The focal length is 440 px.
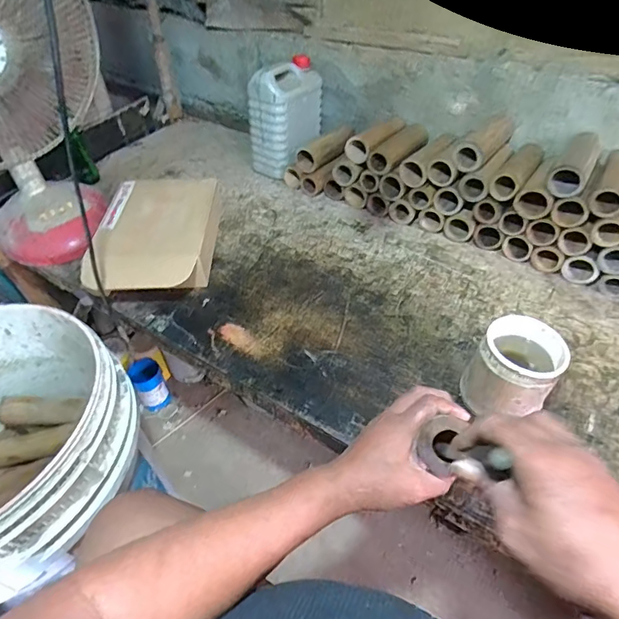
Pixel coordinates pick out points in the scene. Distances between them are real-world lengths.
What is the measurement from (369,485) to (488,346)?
10.13 inches

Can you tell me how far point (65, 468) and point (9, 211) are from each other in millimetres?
655

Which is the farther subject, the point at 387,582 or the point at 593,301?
the point at 387,582

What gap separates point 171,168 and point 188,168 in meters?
0.04

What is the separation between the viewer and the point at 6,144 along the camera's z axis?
2.490ft

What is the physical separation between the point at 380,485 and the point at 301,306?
41.1 cm

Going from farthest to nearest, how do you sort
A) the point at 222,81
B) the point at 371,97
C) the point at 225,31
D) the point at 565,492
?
the point at 222,81 → the point at 225,31 → the point at 371,97 → the point at 565,492

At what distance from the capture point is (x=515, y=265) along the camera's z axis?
84.8 centimetres

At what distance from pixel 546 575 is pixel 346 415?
38.6 cm

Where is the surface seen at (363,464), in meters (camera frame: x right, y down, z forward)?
(0.051, 0.146, 0.417)

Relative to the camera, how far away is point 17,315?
0.78 metres

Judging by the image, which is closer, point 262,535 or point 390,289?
point 262,535

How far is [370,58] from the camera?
0.98 meters

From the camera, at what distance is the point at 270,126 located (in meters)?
1.00

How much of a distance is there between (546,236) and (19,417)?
3.433 feet

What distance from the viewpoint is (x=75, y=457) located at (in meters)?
0.58

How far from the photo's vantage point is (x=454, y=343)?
0.70m

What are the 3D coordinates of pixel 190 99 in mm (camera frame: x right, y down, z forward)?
(-373, -659, 1388)

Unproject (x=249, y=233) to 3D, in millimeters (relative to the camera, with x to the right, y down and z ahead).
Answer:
(-127, -160, 934)

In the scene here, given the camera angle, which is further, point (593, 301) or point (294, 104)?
point (294, 104)

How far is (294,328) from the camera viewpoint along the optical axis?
29.14 inches

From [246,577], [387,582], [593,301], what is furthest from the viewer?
[387,582]

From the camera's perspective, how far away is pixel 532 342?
1.851ft
